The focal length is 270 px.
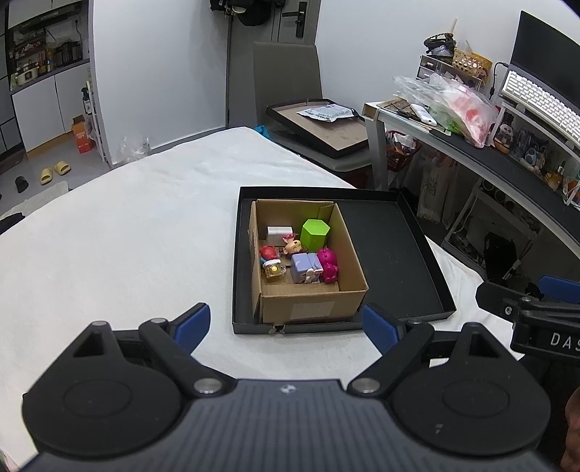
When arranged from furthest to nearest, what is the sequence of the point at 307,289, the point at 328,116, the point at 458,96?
the point at 328,116, the point at 458,96, the point at 307,289

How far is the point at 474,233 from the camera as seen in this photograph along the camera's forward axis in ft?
2.870

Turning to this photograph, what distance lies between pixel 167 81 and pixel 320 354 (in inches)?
68.73

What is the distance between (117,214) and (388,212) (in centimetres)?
67.5

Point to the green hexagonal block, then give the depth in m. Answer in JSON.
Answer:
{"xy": [314, 232], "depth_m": 0.484}

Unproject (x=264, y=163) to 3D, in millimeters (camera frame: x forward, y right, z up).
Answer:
(767, -65, 230)

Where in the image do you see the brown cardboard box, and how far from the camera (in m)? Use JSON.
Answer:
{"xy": [312, 305], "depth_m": 0.363}

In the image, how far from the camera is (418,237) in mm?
583

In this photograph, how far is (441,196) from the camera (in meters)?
0.833

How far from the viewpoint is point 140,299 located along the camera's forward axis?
414 mm

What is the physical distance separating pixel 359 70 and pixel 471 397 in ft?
4.186

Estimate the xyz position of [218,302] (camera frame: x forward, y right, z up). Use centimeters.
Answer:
(43.3, -11.3, -10.0)

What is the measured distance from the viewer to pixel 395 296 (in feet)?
1.573

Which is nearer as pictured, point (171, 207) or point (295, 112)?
point (171, 207)

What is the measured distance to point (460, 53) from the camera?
1.791 feet

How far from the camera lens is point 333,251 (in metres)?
0.491

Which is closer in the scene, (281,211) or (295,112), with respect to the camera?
(281,211)

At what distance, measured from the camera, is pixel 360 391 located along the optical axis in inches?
2.26

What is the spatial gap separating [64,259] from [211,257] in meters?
0.352
